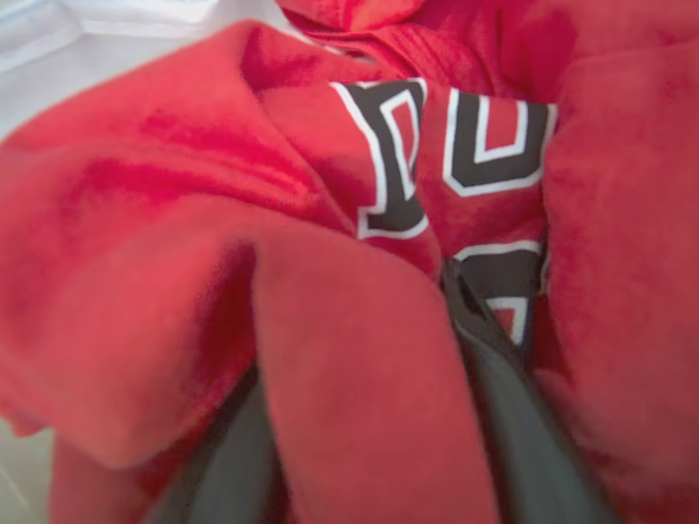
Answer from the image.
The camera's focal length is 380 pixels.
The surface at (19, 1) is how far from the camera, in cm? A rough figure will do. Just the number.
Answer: 21
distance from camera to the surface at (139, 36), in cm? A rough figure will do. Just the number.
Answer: 21
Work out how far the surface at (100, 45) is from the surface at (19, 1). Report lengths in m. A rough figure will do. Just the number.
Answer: 0.06
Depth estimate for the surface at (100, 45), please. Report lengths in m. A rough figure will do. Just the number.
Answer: 0.21
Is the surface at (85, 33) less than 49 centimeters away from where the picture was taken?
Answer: yes
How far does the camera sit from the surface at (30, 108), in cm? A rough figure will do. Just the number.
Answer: 21
